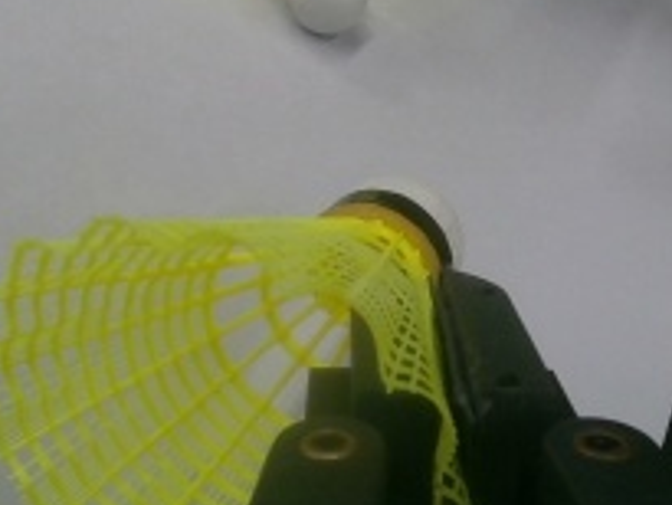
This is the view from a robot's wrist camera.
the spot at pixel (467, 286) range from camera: 4 in.
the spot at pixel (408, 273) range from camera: 4 in.
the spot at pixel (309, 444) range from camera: 3 in.
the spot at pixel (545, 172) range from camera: 9 in.
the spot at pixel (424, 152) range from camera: 9 in.
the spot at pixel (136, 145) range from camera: 8 in.
